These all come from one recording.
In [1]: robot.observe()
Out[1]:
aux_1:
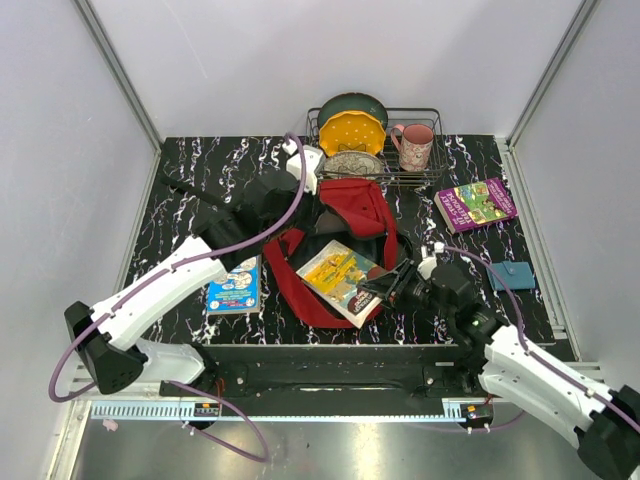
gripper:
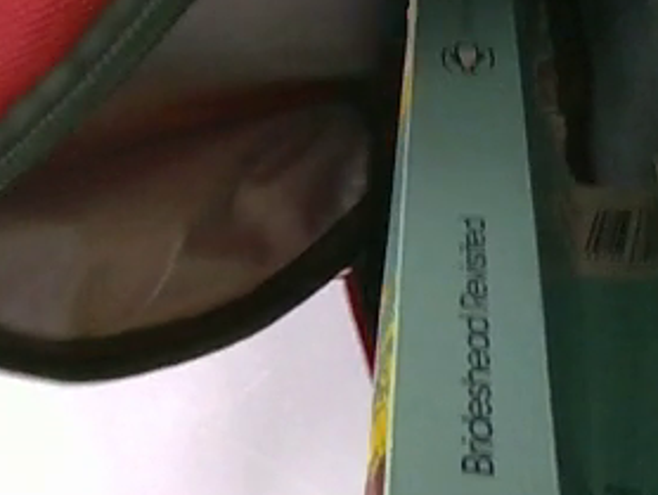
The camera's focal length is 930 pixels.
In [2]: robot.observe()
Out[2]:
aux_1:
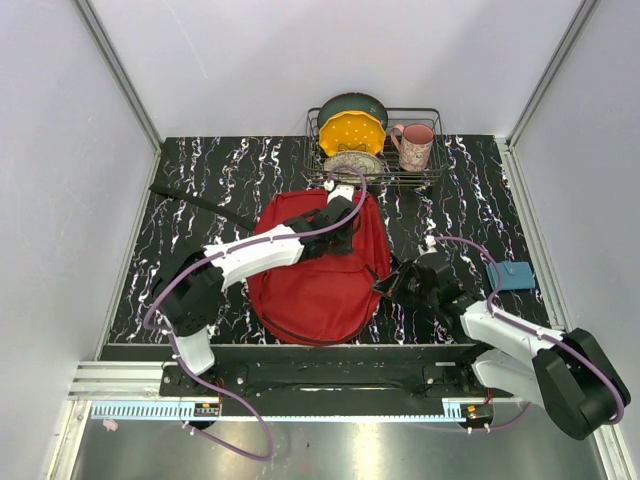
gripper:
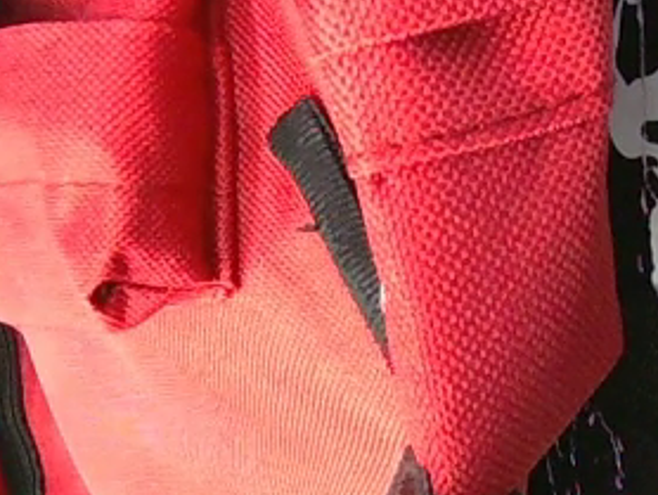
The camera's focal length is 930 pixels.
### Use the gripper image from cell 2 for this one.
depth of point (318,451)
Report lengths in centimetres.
Depth: 16.0 centimetres.

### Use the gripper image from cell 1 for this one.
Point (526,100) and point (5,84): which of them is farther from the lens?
My answer is point (526,100).

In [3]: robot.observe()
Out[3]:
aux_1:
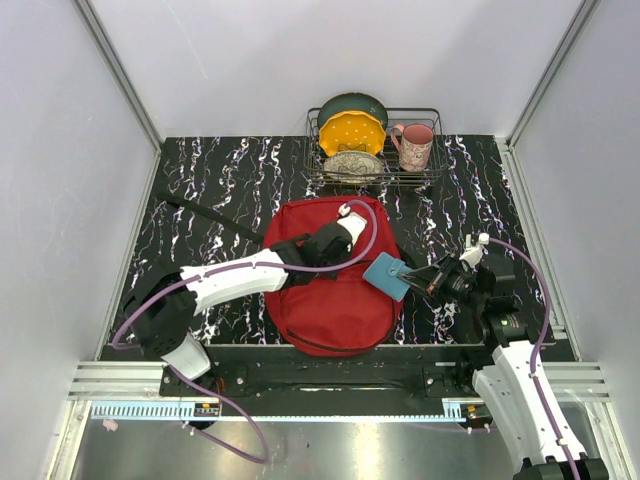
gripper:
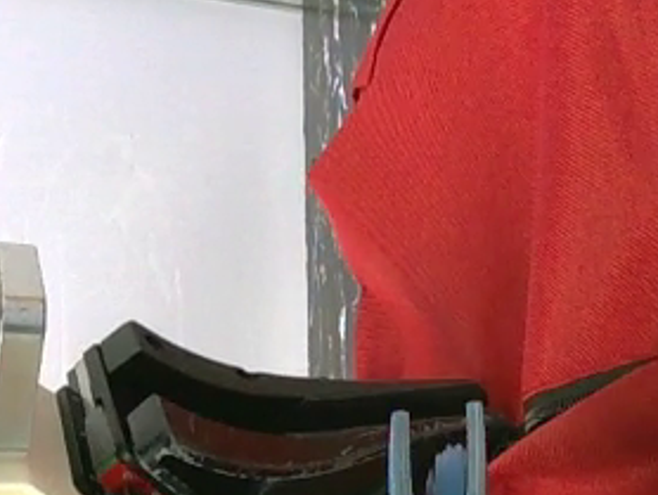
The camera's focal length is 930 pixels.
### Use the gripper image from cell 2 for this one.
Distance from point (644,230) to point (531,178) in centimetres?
Roughly 4.8 centimetres.

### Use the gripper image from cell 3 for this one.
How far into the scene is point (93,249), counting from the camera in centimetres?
I'd say 84.2 centimetres.

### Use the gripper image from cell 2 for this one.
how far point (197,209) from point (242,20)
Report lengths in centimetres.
The distance is about 3.1 centimetres.

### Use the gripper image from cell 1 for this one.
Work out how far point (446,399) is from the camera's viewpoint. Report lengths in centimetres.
Depth: 8.8 centimetres.

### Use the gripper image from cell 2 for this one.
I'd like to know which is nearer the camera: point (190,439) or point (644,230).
Point (644,230) is closest.

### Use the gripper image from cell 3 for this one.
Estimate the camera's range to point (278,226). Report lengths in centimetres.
Close to 87.7 centimetres.

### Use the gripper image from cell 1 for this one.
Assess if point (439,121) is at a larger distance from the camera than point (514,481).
yep

